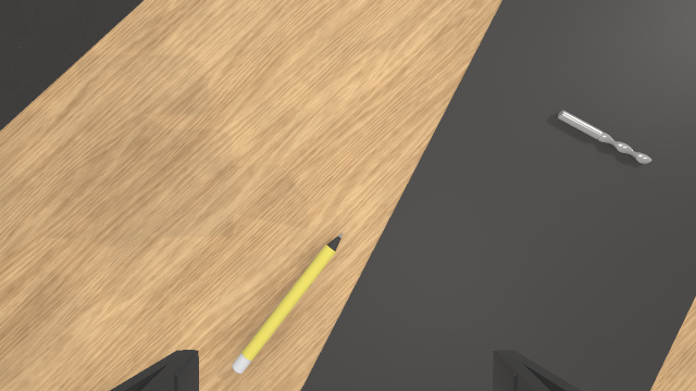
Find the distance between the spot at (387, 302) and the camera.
329mm or so.
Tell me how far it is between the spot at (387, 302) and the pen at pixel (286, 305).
Around 78mm.
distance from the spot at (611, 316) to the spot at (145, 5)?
Straight line: 443mm.
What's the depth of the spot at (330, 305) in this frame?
Somewhere near 329mm.
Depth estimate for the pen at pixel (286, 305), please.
Somewhere near 317mm.
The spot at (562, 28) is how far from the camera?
It's about 340mm away.
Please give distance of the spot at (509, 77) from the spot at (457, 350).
Roughly 221mm in a straight line.
